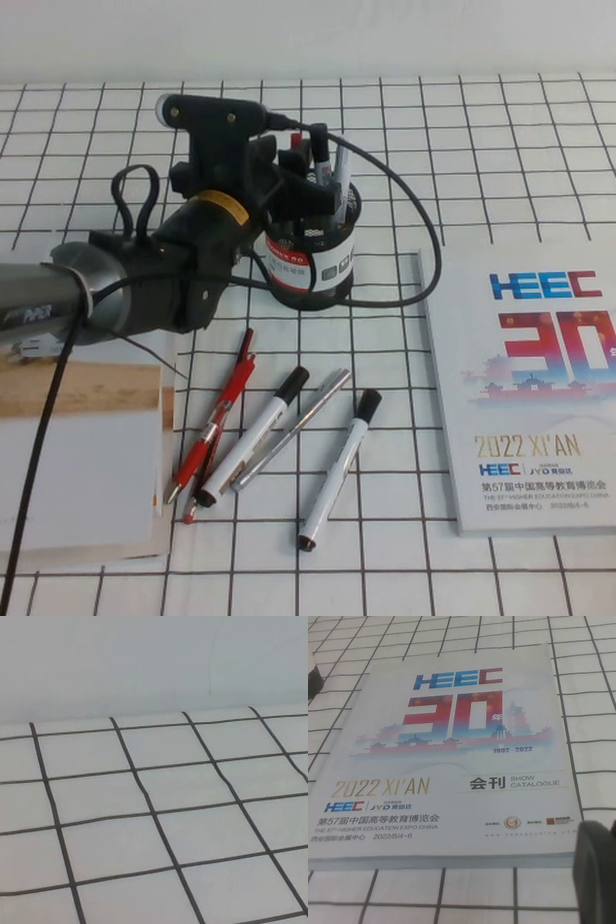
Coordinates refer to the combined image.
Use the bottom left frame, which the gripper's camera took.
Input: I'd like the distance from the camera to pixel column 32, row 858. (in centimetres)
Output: 30.3 centimetres from the camera.
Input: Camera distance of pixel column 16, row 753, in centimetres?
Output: Looks like 37.8 centimetres.
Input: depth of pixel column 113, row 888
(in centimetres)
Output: Its depth is about 28.9 centimetres.
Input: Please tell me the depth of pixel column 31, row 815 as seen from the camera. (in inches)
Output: I'd estimate 13.0 inches.
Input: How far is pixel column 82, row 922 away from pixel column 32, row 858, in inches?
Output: 1.9 inches
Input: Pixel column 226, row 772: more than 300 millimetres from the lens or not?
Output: Yep
